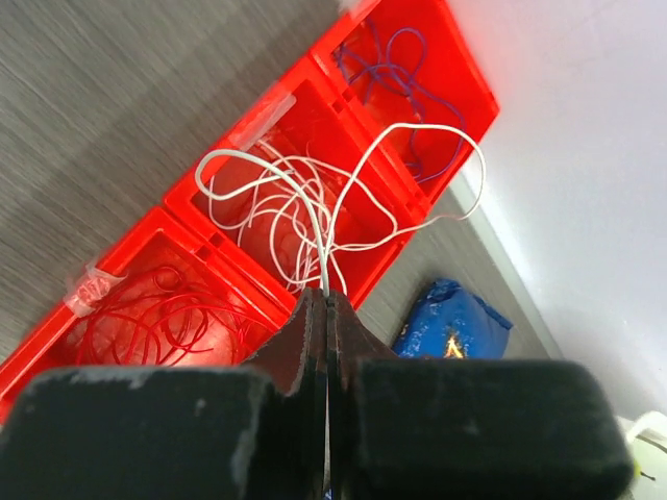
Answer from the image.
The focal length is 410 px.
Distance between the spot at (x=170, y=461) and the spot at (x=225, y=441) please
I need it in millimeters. About 4 mm
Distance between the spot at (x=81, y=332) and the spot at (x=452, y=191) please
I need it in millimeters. About 360 mm
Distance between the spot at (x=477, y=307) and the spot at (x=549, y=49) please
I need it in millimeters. About 253 mm
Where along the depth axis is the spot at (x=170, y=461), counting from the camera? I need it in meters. About 0.029 m
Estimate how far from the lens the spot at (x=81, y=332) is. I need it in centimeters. About 25.6 cm
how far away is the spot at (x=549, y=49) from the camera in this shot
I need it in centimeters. About 29.1 cm
